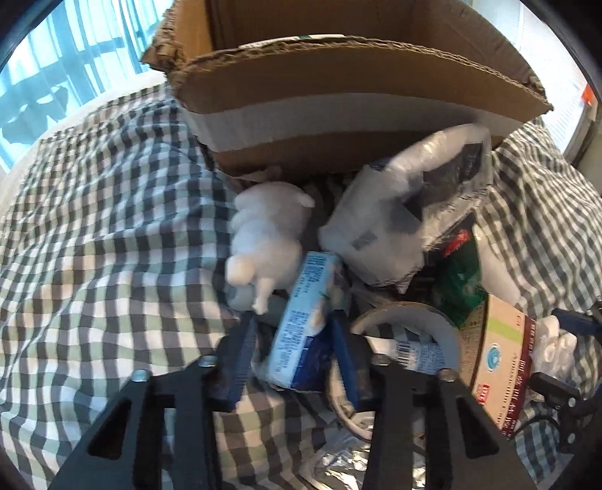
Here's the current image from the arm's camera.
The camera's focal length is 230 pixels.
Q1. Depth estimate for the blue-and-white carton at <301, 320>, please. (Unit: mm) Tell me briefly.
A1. The estimated depth of the blue-and-white carton at <301, 320> from the camera is 109 mm.

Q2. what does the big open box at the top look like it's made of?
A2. it looks like it's made of brown corrugated cardboard.

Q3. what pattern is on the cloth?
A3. a dark and white check

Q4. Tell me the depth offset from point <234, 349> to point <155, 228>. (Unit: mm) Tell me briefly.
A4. From the viewpoint, point <155, 228> is farther than point <234, 349> by approximately 39 mm.

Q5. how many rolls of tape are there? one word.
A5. one

